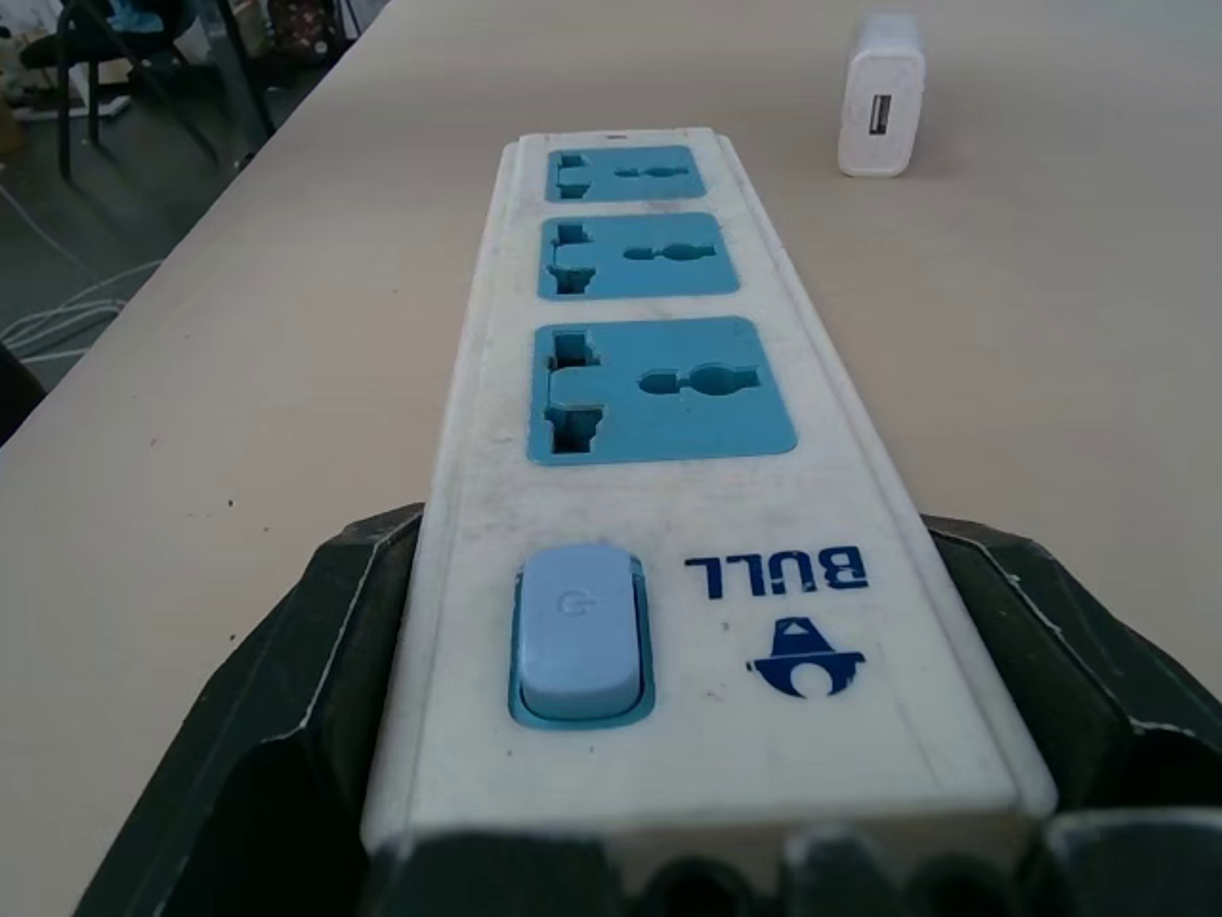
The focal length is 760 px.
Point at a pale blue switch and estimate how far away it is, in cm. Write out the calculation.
Location: (579, 640)
Edge pixels: (517, 635), (635, 629)
Span in the image = √((635 - 517)² + (635 - 629)²) = 118 px
Real span ≈ 1.1 cm
Distance = focal length · real span / span in the image = 760 · 1.1 / 118 = 7.1 cm
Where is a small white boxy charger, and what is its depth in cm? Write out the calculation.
Location: (884, 85)
Edge pixels: (846, 91), (920, 100)
Span in the image = √((920 - 846)² + (100 - 91)²) = 75 px
Real span ≈ 2.3 cm
Distance = focal length · real span / span in the image = 760 · 2.3 / 75 = 23.3 cm
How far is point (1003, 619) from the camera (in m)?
0.071
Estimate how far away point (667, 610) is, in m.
0.072
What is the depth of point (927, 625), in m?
0.071
